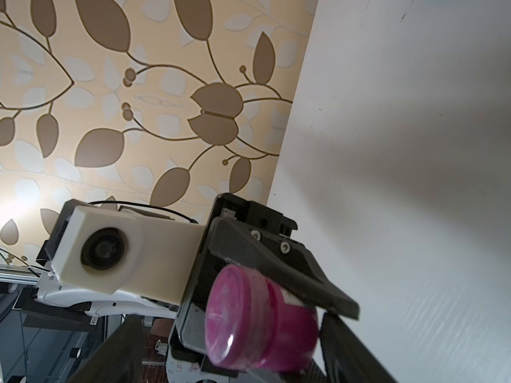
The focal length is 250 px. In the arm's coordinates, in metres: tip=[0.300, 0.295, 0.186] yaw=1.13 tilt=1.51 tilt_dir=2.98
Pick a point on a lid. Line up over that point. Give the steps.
Lid: at (227, 317)
Going straight down, the gripper lands at: (228, 331)
Offset right in the picture ≈ 0.003 m
Offset up in the picture ≈ 0.004 m
Picture right, in the arm's axes = (cos(yaw), sin(yaw)) = (cos(1.13), sin(1.13)) = (0.427, 0.904)
Picture up, in the arm's axes = (-sin(yaw), cos(yaw)) = (-0.904, 0.427)
Move = offset right * picture right + offset up * picture up = 0.003 * (0.427, 0.904) + 0.004 * (-0.904, 0.427) = (-0.002, 0.004) m
New position = tip + move = (0.300, 0.295) + (-0.002, 0.004) = (0.298, 0.299) m
Length of the move = sqrt((-0.002)^2 + 0.004^2) = 0.004 m
Lined up before moving (within 0.02 m)? 0.004 < 0.02, so yes
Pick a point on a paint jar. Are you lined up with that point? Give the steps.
Paint jar: at (291, 326)
Going straight down, the gripper lands at: (228, 331)
Offset right in the picture ≈ 0.010 m
Offset up in the picture ≈ 0.000 m
Picture right, in the arm's axes = (cos(yaw), sin(yaw)) = (cos(1.13), sin(1.13)) = (0.427, 0.904)
Picture up, in the arm's axes = (-sin(yaw), cos(yaw)) = (-0.904, 0.427)
Move = offset right * picture right + offset up * picture up = 0.010 * (0.427, 0.904) + 0.000 * (-0.904, 0.427) = (0.004, 0.009) m
New position = tip + move = (0.300, 0.295) + (0.004, 0.009) = (0.304, 0.304) m
Length of the move = sqrt(0.004^2 + 0.009^2) = 0.010 m
Lined up (within 0.02 m)? 0.010 < 0.02, so yes
